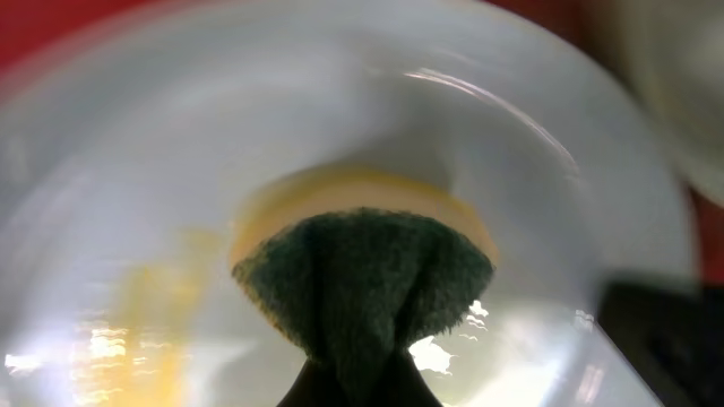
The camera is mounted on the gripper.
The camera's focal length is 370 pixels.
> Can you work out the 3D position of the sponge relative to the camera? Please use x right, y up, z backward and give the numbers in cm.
(0.0, -1.4, -7.8)
